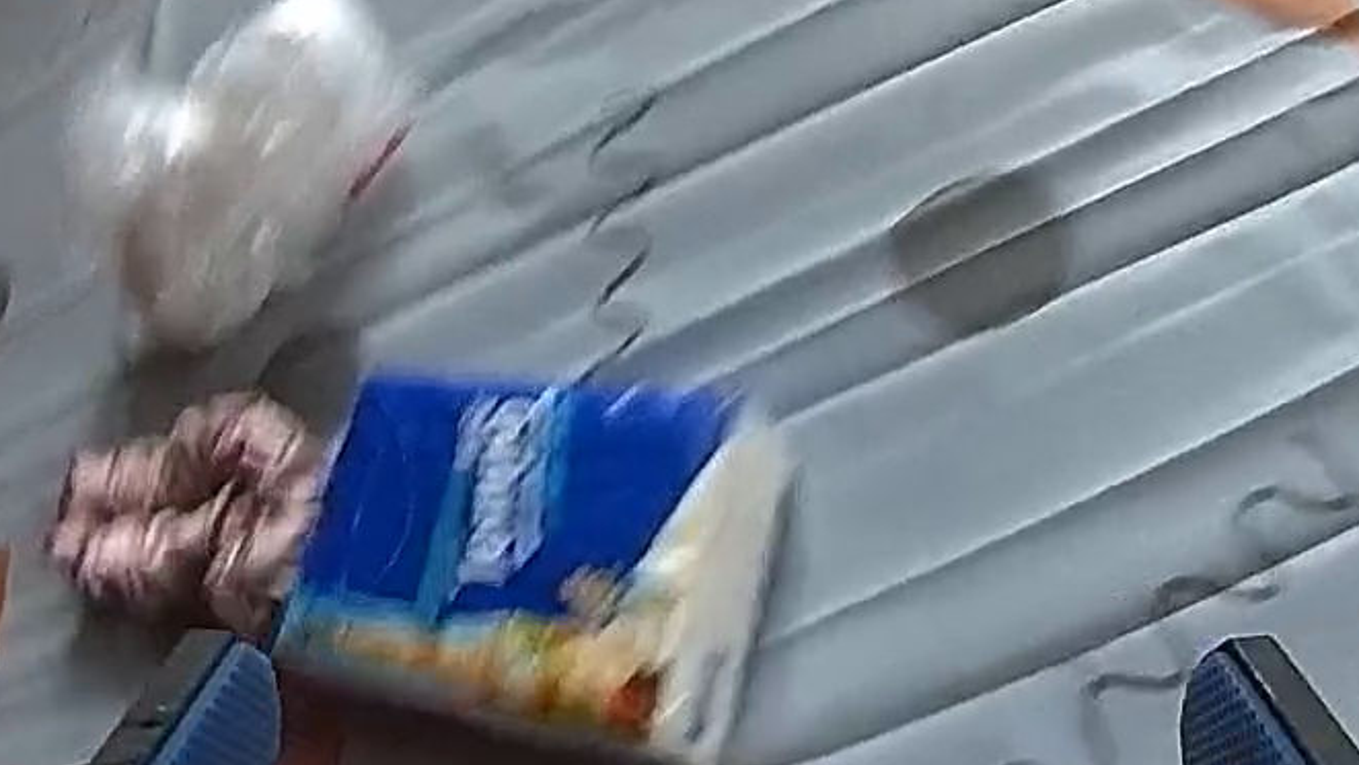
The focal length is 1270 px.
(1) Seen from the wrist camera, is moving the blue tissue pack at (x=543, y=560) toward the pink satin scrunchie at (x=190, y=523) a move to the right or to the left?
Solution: Left
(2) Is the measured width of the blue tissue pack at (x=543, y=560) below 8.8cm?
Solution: Yes
